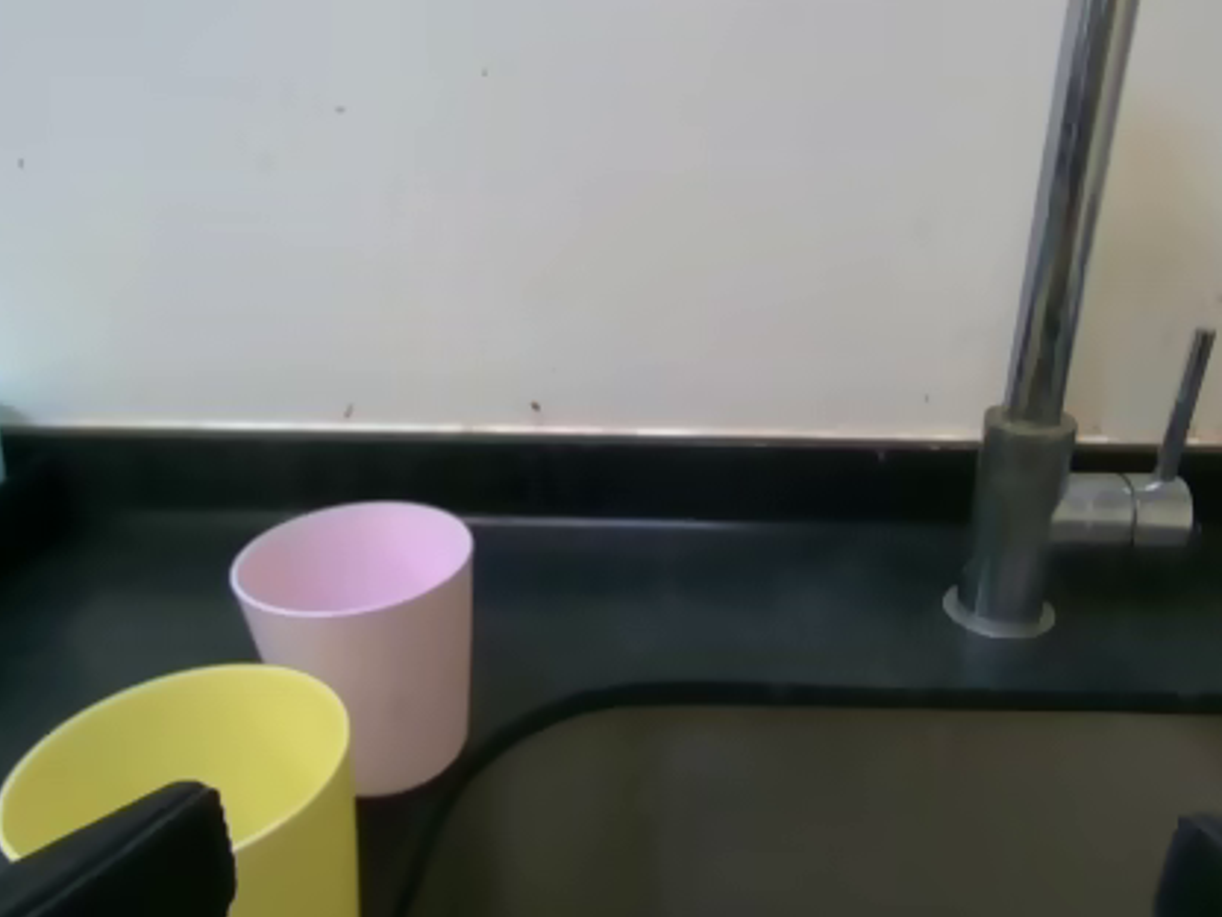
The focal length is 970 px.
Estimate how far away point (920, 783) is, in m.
0.39
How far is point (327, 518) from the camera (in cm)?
34.8
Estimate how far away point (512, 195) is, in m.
0.47
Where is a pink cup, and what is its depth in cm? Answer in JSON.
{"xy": [351, 580], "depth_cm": 35.4}
